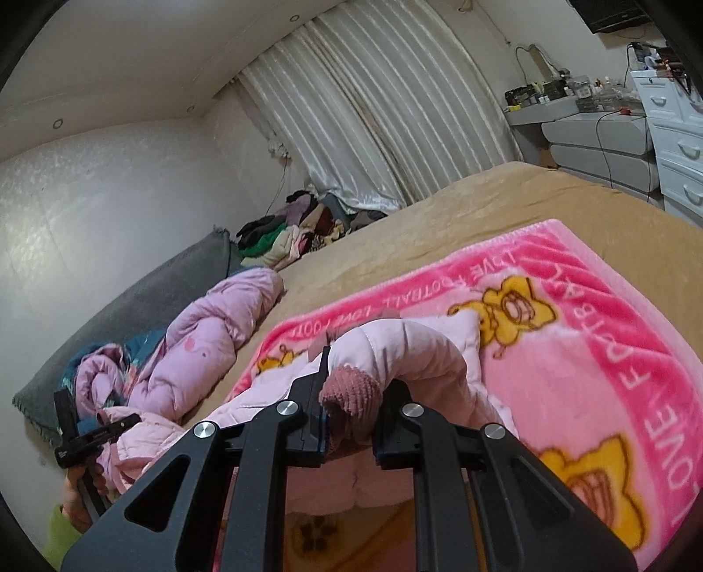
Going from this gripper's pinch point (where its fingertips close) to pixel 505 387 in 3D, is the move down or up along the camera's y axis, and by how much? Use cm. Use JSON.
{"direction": "down", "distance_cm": 10.2}

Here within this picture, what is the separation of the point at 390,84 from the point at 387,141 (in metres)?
0.608

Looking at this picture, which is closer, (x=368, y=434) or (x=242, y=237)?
(x=368, y=434)

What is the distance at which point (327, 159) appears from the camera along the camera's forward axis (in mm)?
2533

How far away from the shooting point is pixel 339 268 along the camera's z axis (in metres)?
1.276

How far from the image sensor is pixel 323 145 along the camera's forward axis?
2451mm

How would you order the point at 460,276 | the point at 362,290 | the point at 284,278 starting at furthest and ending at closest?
the point at 284,278, the point at 362,290, the point at 460,276

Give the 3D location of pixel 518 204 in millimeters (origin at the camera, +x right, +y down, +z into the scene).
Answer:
(576, -291, 762)

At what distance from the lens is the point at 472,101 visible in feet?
6.348

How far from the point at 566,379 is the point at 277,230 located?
2.146 meters

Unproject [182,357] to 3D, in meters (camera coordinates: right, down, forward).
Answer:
(-0.636, 0.254, 0.857)

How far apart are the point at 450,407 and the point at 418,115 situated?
2722 mm

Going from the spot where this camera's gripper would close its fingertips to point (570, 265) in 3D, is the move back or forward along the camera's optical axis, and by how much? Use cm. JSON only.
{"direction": "forward", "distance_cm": 25.8}

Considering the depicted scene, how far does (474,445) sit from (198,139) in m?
3.518

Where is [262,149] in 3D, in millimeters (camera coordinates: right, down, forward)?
(-990, -1593, 2660)

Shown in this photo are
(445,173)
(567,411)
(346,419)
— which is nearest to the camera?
(346,419)

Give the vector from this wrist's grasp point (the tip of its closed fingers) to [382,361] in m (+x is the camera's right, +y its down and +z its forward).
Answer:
(0.010, -0.012, -0.040)

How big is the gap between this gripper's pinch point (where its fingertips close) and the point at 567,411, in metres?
0.301

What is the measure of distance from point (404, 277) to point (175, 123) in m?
3.205

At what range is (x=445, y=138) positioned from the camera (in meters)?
2.202

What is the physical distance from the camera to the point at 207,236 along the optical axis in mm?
2108

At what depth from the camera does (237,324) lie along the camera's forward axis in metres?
1.093

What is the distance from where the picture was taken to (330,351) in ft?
0.323

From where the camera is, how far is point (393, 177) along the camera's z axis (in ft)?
8.040

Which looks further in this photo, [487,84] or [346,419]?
[487,84]

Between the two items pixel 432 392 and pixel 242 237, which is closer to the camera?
pixel 432 392

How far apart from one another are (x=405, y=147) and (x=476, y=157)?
720 millimetres
